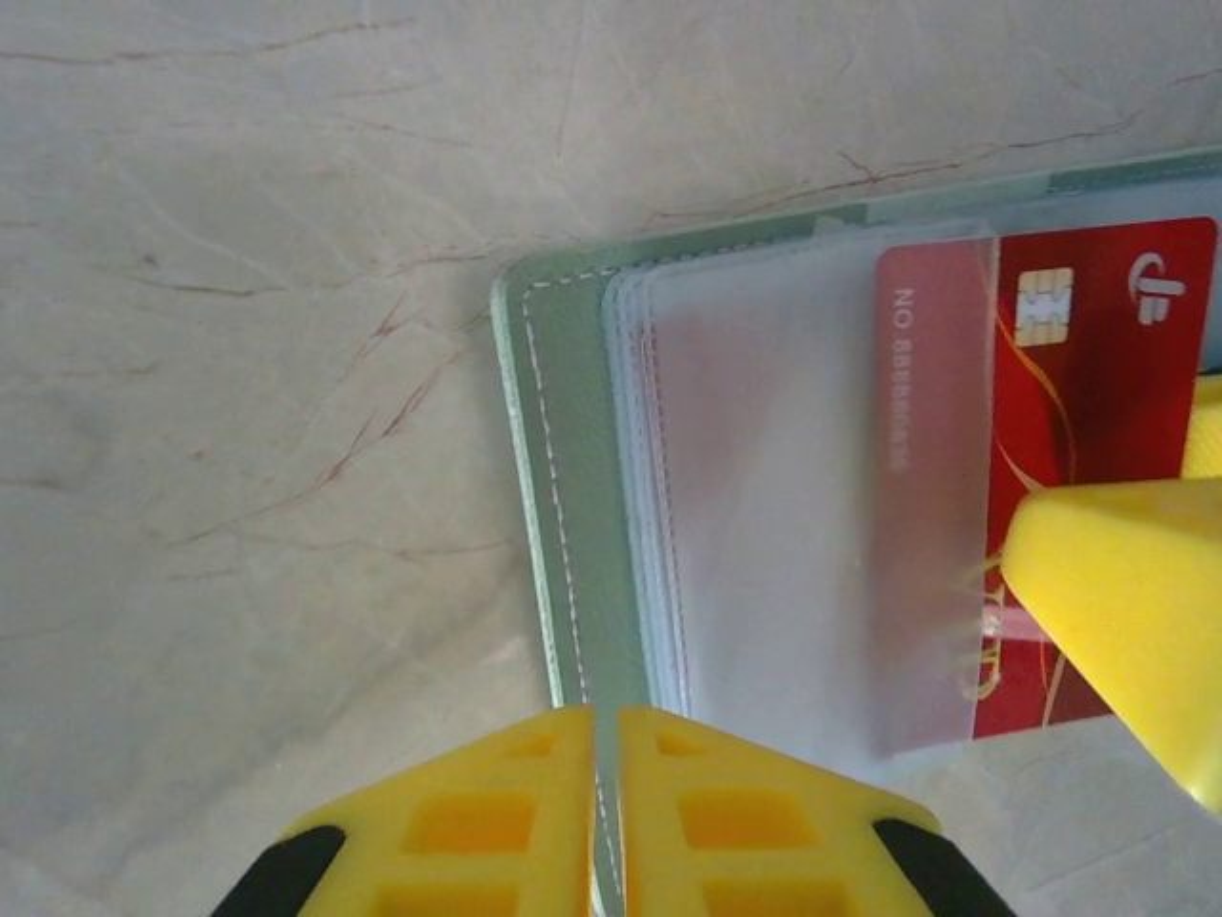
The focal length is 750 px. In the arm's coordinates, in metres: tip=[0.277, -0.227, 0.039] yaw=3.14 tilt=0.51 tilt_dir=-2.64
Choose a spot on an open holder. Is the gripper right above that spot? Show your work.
Open holder: pixel (554, 478)
Going straight down, the gripper lands at: (545, 673)
Gap right in the picture ≈ 0.002 m
Gap up in the picture ≈ 0.029 m
Picture right, in the arm's axes = (cos(yaw), sin(yaw)) = (cos(3.14), sin(3.14)) = (-1.000, 0.002)
Picture up, in the arm's axes = (-sin(yaw), cos(yaw)) = (-0.002, -1.000)
Move = gap right × picture right + gap up × picture up = 0.002 × (-1.000, 0.002) + 0.029 × (-0.002, -1.000) = (-0.002, -0.029) m
Target = tip + move = (0.277, -0.227) + (-0.002, -0.029) = (0.275, -0.256) m
Length of the move = √((-0.002)² + (-0.029)²) = 0.029 m
Lined up (within 0.02 m)? 0.029 ≥ 0.02, so no
